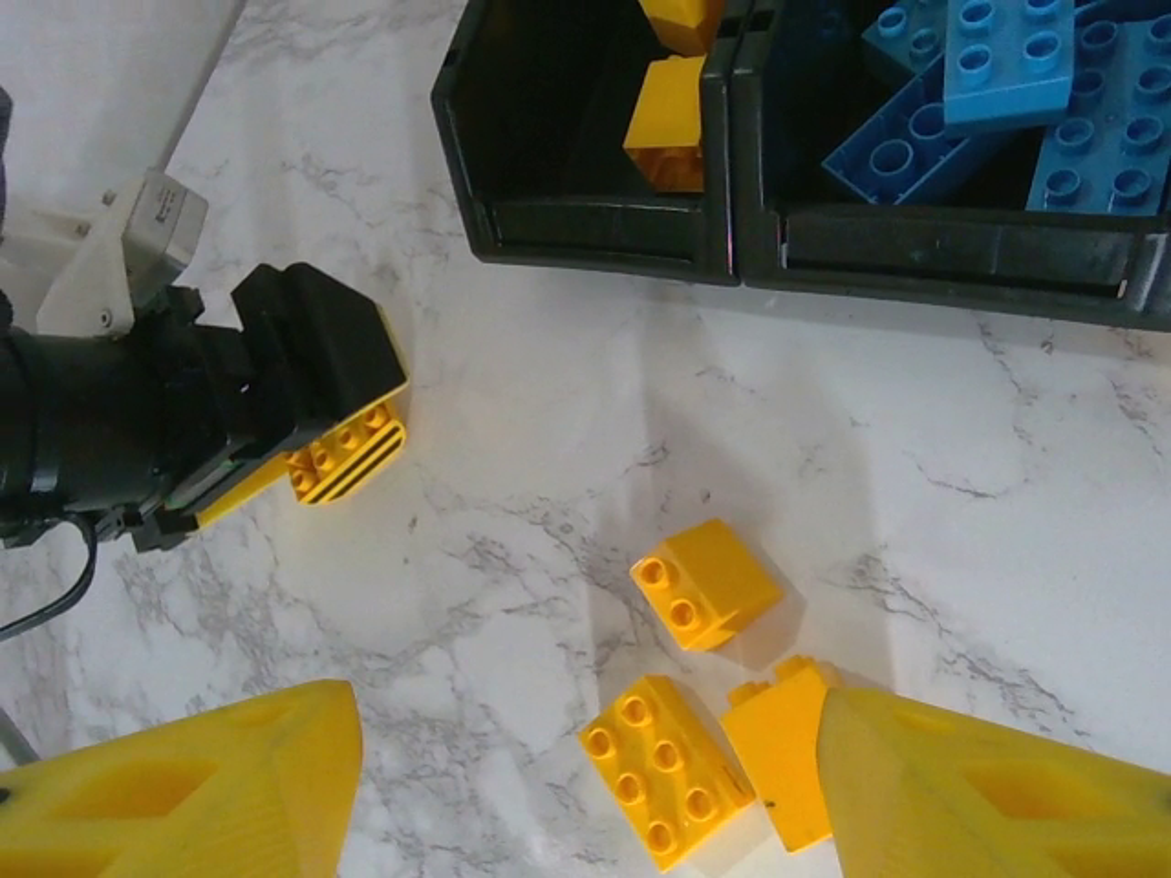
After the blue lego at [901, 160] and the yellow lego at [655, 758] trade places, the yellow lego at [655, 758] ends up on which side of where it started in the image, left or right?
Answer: right
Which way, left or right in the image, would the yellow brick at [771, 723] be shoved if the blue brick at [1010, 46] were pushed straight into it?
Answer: left
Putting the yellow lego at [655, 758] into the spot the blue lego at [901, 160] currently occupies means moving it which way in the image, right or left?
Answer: right
